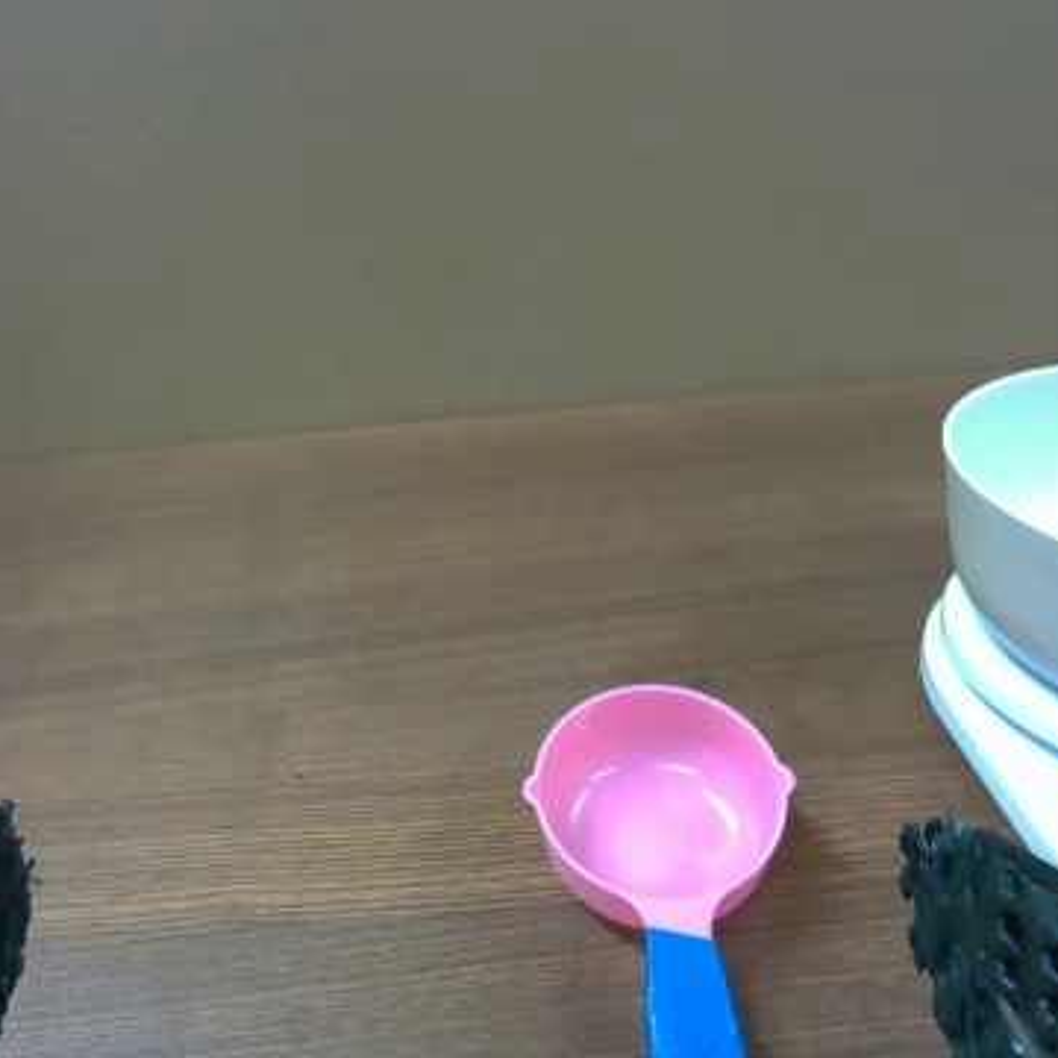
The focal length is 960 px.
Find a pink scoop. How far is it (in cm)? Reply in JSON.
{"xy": [656, 792], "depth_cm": 31.4}
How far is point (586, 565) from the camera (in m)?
0.458
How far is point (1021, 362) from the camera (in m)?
0.619
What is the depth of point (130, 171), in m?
0.546
